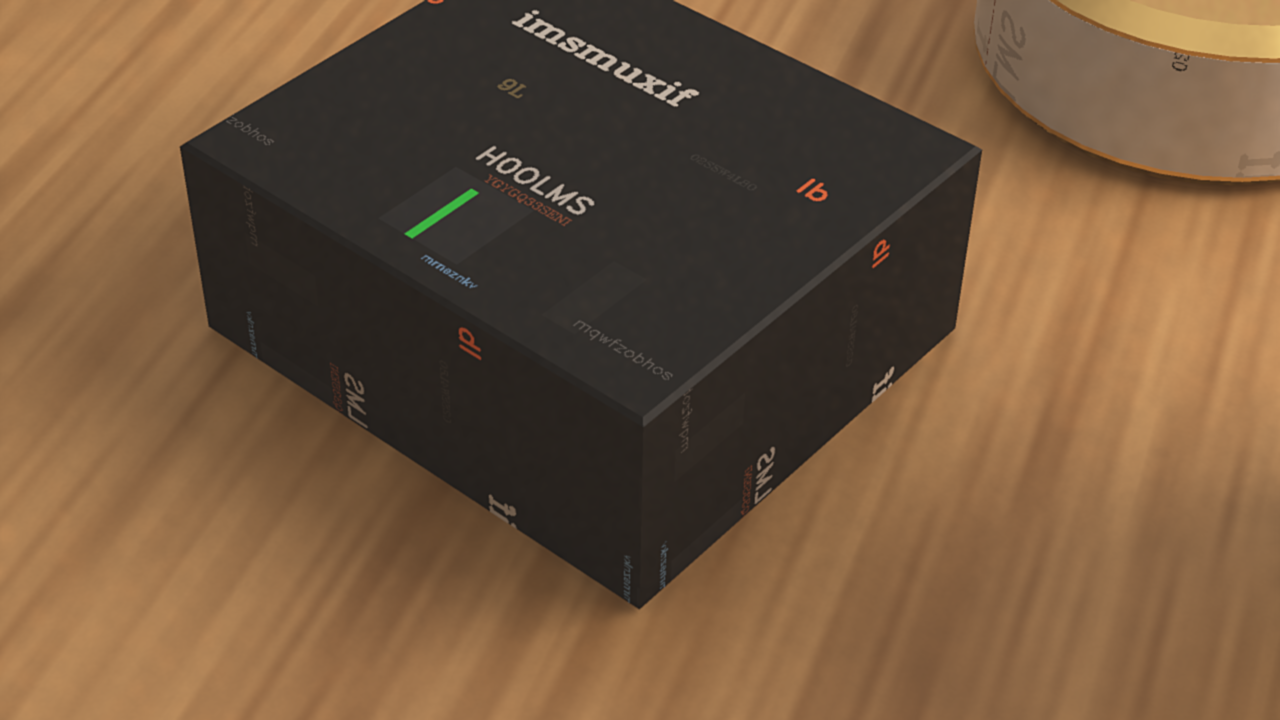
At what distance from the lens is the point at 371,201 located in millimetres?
331

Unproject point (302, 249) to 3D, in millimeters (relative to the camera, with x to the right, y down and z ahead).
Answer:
(-52, -17, 333)

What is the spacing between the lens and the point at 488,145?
0.34 m

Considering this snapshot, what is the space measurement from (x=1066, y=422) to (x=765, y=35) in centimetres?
11.8

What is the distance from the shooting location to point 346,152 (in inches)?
13.38

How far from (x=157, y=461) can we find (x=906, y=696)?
12.3 cm

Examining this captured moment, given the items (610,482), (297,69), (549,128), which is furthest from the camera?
(297,69)

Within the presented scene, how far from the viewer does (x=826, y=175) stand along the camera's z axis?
33.7 cm

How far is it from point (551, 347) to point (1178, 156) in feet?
0.47

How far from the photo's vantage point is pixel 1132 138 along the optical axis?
394mm

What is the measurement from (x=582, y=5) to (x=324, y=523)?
0.10 m

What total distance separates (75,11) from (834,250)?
18.9 centimetres

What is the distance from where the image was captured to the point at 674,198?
1.091 ft

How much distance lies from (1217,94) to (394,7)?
16.3 centimetres

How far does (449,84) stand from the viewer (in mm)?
353

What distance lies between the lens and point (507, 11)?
369mm

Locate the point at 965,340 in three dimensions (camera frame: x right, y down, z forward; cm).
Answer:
(5.5, -0.3, 36.9)

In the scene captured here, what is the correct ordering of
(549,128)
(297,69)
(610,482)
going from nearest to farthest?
(610,482) → (549,128) → (297,69)

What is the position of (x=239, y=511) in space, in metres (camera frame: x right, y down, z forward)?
(-0.062, 0.023, 0.337)

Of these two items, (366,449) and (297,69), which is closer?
(366,449)

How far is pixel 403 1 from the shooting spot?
441 millimetres

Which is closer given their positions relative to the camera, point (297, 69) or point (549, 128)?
point (549, 128)

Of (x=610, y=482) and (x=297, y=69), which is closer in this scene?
(x=610, y=482)
